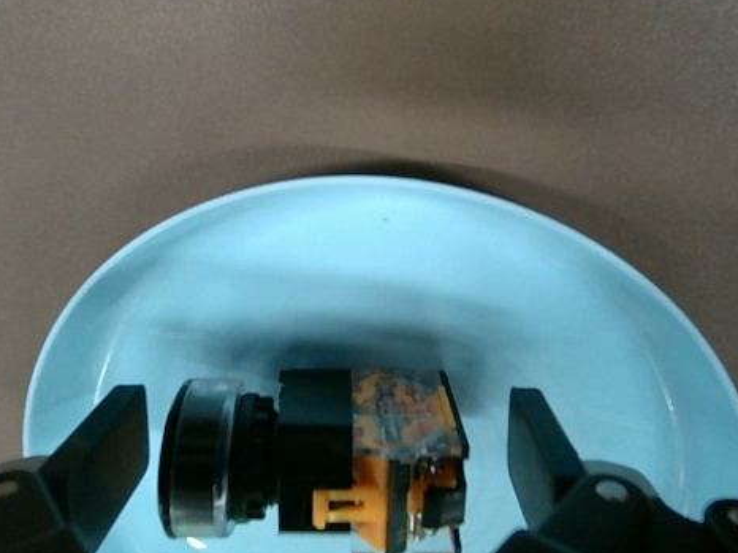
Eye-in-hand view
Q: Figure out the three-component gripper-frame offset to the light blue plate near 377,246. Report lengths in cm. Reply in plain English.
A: That's 1.3 cm right, 5.0 cm up and 1.6 cm back.
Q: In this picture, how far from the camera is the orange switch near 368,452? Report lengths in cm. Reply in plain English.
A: About 12.9 cm.
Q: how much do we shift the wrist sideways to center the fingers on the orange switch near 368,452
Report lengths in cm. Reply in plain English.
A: Looks like 1.1 cm right.
